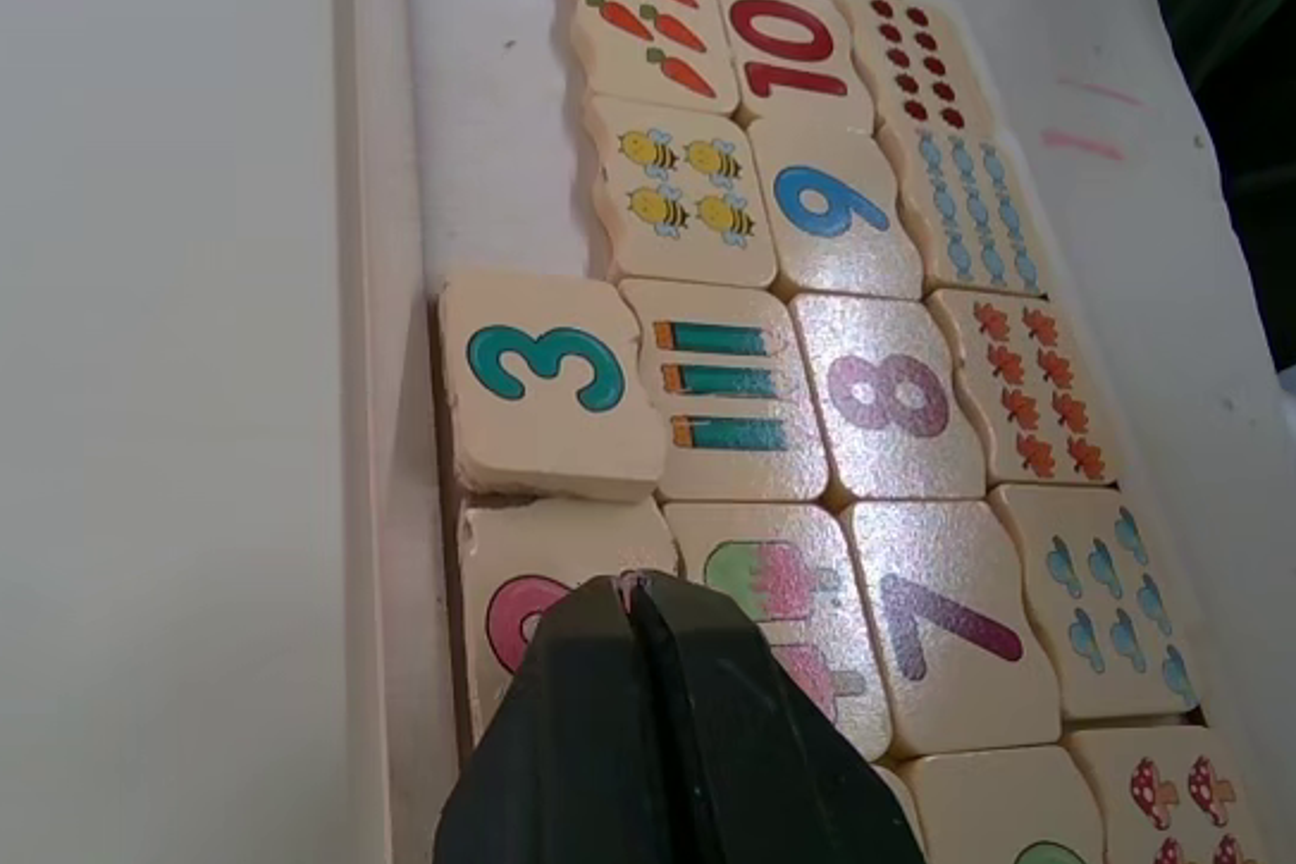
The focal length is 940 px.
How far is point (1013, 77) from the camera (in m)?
0.199
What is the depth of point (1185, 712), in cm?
14.0
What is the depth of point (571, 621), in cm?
8.7
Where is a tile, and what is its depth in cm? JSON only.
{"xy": [554, 414], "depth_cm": 12.4}
